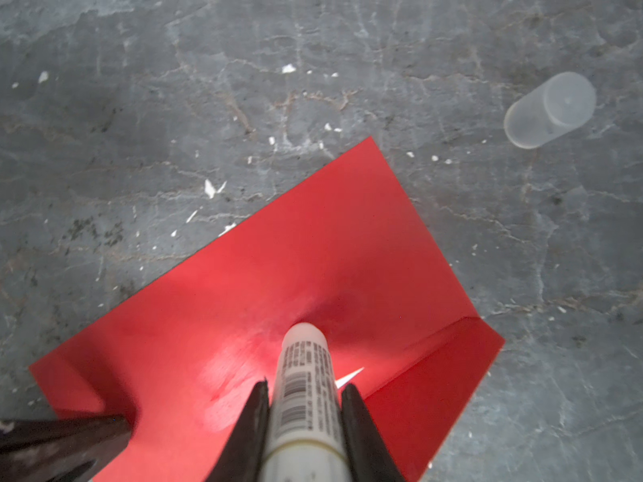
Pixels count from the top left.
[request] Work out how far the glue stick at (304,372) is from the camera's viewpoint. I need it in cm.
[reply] around 9.6 centimeters
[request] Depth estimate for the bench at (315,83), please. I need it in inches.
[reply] around 5.9 inches
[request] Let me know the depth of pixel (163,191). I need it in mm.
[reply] around 145 millimeters
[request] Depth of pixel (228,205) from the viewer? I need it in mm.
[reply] around 147 millimeters
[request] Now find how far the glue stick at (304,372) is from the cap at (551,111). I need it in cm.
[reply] around 15.5 centimeters
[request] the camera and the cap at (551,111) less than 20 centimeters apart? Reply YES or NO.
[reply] YES
